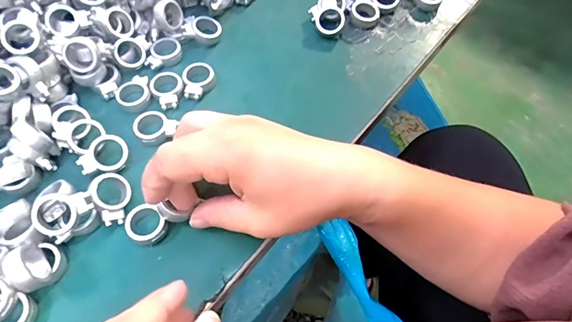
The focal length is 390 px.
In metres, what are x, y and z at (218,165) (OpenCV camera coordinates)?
(-0.035, 0.002, 0.205)

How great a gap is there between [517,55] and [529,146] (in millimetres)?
438

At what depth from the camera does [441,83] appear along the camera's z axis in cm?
125.3

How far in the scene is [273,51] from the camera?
0.345 m

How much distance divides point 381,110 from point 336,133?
4.2 centimetres

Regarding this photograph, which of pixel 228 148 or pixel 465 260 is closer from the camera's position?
pixel 228 148

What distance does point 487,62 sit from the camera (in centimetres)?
126.7

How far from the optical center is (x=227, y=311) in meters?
0.314

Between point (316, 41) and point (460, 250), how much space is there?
0.209 meters

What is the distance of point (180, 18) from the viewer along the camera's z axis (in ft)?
1.131

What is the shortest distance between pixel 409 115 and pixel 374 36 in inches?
11.63

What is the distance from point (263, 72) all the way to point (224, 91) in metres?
0.038

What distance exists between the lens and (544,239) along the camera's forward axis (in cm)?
24.5

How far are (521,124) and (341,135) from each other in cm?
108.1

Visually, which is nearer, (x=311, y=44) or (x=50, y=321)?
(x=50, y=321)

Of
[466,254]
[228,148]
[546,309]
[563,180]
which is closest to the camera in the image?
[228,148]

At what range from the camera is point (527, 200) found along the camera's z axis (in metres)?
0.287

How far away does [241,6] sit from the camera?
14.74 inches

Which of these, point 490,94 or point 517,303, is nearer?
point 517,303

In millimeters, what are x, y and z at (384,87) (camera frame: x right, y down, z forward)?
(81, -61, 323)

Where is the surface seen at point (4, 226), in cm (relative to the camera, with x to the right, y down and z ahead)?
(-17.7, 4.1, 24.8)

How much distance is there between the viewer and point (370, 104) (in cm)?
31.5

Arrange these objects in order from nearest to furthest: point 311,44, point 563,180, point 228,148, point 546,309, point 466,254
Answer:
point 228,148, point 546,309, point 466,254, point 311,44, point 563,180
